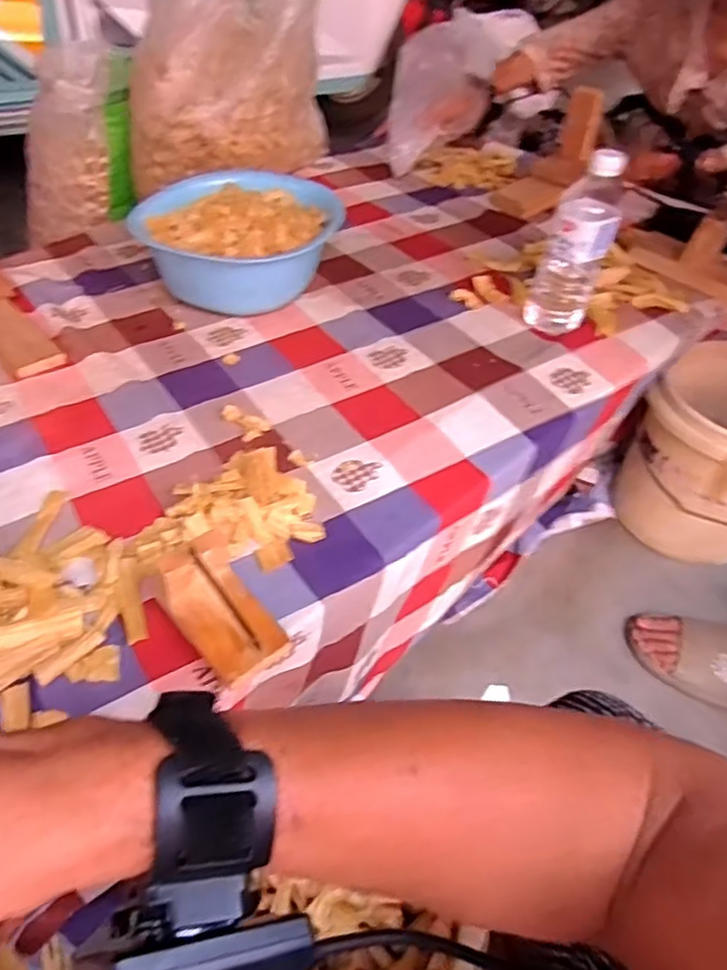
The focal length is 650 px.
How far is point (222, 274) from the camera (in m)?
0.86
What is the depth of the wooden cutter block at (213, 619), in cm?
51.5
